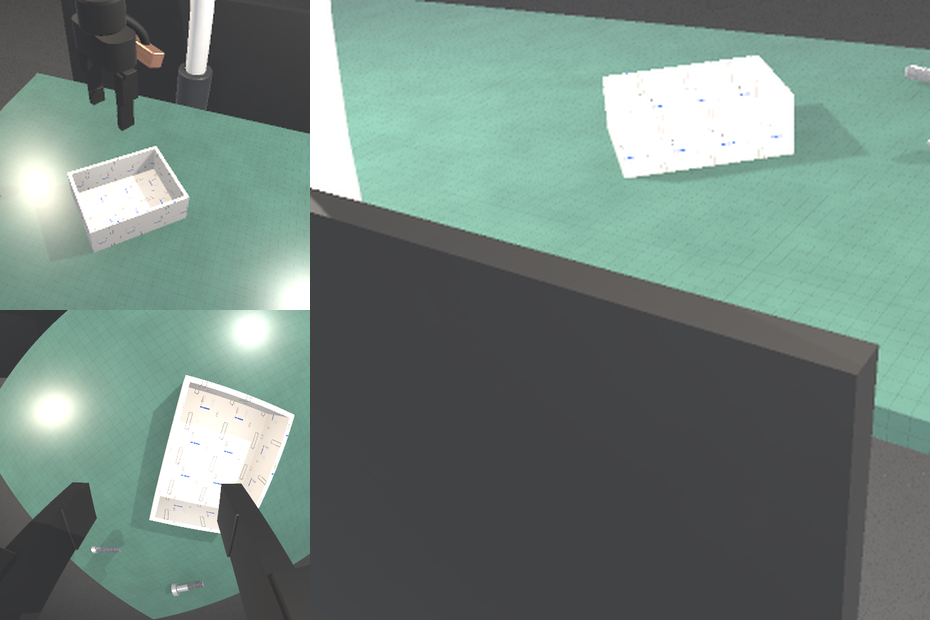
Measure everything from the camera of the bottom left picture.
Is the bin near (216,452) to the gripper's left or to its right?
right
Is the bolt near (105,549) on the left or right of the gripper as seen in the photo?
left
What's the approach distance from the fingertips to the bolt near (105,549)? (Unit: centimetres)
15.3
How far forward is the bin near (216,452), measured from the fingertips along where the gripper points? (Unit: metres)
0.165
